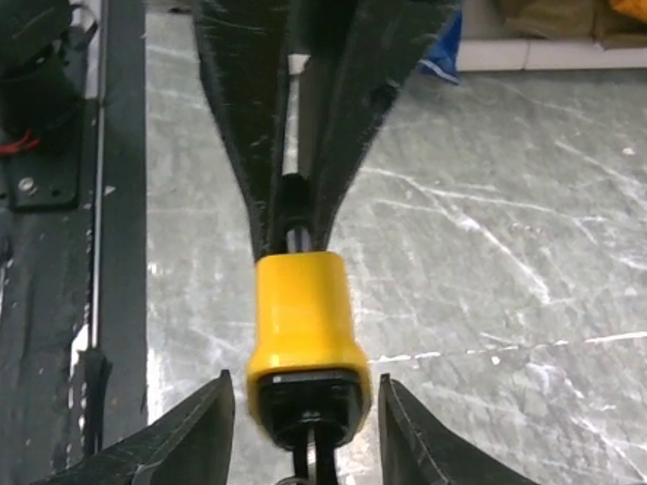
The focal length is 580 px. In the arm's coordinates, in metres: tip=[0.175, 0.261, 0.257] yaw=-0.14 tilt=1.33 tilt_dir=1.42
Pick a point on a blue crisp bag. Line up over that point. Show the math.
Blue crisp bag: pixel (438, 63)
Where the gripper would land: (304, 393)
Offset right in the image ≈ 0.111 m
Offset up in the image ≈ 0.365 m
Image right, in the arm's axes = (cos(yaw), sin(yaw)) = (cos(-0.14), sin(-0.14)) = (0.990, -0.140)
Image up, in the arm's axes = (-sin(yaw), cos(yaw)) = (0.140, 0.990)
Move = offset right * image right + offset up * image up = 0.111 * (0.990, -0.140) + 0.365 * (0.140, 0.990) = (0.161, 0.346) m
Target = tip + move = (0.175, 0.261) + (0.161, 0.346) = (0.336, 0.607) m
Length of the move = sqrt(0.161^2 + 0.346^2) = 0.382 m
Lined up to begin with (within 0.02 m)? 0.382 >= 0.02, so no
